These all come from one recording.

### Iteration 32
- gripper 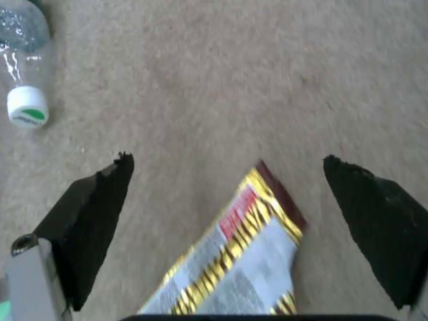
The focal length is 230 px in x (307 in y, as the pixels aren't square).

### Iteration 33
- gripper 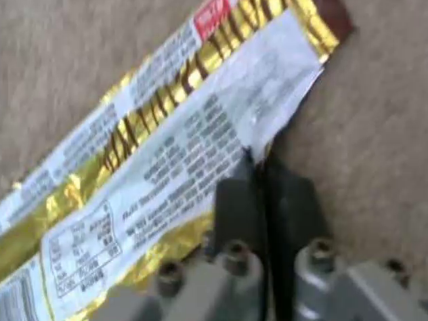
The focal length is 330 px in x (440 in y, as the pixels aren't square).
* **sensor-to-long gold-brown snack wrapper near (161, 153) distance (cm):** 14.2
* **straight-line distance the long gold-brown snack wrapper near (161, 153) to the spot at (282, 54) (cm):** 5.8
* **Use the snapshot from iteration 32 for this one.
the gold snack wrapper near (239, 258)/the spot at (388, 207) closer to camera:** spot at (388, 207)
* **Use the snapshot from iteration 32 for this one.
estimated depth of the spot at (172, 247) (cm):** 18.2
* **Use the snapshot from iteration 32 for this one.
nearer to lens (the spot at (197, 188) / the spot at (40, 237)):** spot at (40, 237)
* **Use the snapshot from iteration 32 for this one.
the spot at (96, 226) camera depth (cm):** 8.6
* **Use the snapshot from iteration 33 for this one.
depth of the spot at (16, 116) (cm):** 18.3
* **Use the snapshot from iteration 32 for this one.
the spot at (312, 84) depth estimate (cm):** 18.4
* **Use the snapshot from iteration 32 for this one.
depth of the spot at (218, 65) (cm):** 20.8
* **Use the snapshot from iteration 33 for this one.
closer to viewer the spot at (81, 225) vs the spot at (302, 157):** spot at (302, 157)
